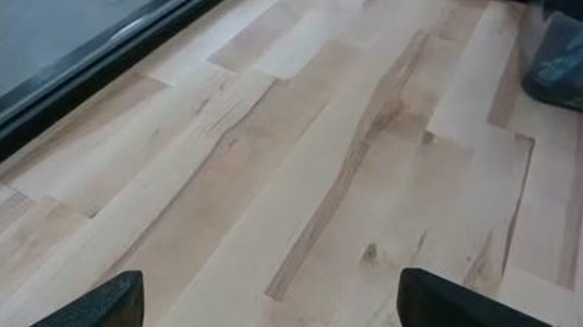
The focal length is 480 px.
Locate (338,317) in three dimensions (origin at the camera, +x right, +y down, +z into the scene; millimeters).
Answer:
(29, 96, 299)

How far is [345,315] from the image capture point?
0.301 meters

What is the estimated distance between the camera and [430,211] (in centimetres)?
37.6

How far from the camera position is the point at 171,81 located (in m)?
0.457

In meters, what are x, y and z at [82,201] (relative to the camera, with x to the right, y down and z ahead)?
(-0.154, 0.027, 0.337)

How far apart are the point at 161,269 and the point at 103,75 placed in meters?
0.219

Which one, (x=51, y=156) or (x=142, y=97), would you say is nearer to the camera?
(x=51, y=156)

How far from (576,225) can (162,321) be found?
0.312 meters

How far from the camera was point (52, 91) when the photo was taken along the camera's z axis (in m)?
0.398

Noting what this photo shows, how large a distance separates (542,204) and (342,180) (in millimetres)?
155

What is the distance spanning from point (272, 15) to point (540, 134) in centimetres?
30.2

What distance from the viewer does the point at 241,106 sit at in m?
0.441

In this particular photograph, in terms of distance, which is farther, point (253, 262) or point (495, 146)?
point (495, 146)

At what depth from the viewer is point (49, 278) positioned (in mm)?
288

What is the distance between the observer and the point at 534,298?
0.332m

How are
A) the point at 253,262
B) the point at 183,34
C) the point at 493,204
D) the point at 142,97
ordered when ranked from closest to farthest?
the point at 253,262 → the point at 493,204 → the point at 142,97 → the point at 183,34

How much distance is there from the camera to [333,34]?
1.818 ft

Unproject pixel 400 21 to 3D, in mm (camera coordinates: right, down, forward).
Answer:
(123, -163, 594)

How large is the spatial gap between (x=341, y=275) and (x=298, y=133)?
14.6cm

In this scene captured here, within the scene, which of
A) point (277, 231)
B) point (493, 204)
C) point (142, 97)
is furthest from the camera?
point (142, 97)

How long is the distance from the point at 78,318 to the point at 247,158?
32.1cm

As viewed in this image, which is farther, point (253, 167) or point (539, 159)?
point (539, 159)

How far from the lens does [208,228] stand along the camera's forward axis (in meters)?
0.336
